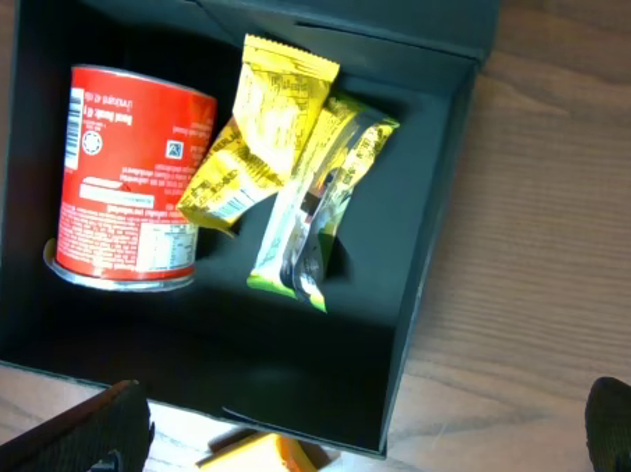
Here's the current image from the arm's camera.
(1) how wide would u say the red can is
Tell me briefly.
Solution: The width of the red can is 5.3 centimeters.
(2) Tell me how long the red can is, end to end. Tell me briefly.
Solution: The physical length of the red can comes to roughly 9.9 centimeters.
(3) From the camera, how far is the crumpled yellow wrapper? Tell me briefly.
Solution: The range from the camera to the crumpled yellow wrapper is 22.4 centimeters.
